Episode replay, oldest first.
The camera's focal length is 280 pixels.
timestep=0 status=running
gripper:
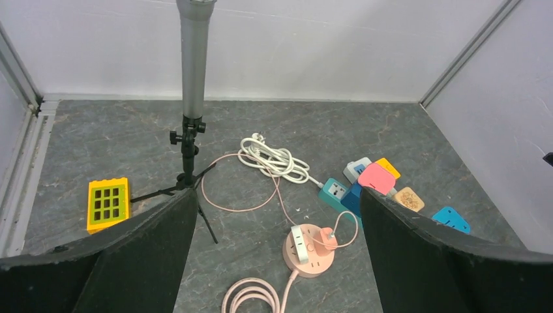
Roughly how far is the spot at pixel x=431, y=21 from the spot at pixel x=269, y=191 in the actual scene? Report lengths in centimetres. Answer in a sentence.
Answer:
The distance of the spot at pixel x=431, y=21 from the spot at pixel x=269, y=191 is about 65.3 cm.
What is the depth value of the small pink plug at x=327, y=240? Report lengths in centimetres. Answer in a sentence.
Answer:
The distance from the camera to the small pink plug at x=327, y=240 is 52.8 cm.
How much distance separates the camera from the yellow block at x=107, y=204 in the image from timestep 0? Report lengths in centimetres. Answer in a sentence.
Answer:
From where the picture was taken, the yellow block at x=107, y=204 in the image from timestep 0 is about 51.1 cm away.
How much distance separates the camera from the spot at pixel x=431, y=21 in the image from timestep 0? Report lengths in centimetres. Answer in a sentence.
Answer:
The spot at pixel x=431, y=21 in the image from timestep 0 sits 77.9 cm from the camera.
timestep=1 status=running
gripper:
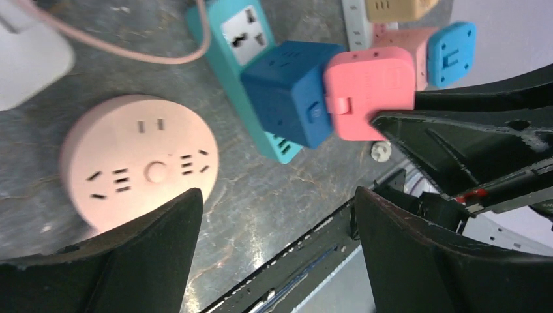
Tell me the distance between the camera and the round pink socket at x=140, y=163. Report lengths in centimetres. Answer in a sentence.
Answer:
Seen from the camera, the round pink socket at x=140, y=163 lies at a depth of 18.6 cm.
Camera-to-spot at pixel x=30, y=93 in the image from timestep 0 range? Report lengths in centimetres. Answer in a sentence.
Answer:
The distance between the lens and the spot at pixel x=30, y=93 in the image from timestep 0 is 63.3 cm.
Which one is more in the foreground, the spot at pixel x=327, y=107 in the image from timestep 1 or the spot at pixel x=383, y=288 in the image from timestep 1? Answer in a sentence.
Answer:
From the camera's viewpoint, the closer of the spot at pixel x=327, y=107 in the image from timestep 1 and the spot at pixel x=383, y=288 in the image from timestep 1 is the spot at pixel x=383, y=288 in the image from timestep 1.
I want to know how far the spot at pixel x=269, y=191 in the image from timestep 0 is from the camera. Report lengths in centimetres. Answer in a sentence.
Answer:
The distance from the camera to the spot at pixel x=269, y=191 in the image from timestep 0 is 64.3 cm.
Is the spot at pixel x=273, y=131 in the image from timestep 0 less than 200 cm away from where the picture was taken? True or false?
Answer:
True
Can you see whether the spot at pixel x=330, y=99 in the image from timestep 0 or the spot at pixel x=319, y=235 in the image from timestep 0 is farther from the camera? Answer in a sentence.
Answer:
Of the spot at pixel x=330, y=99 in the image from timestep 0 and the spot at pixel x=319, y=235 in the image from timestep 0, the one with the larger depth is the spot at pixel x=330, y=99 in the image from timestep 0.
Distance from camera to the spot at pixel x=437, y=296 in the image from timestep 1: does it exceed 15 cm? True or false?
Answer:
False
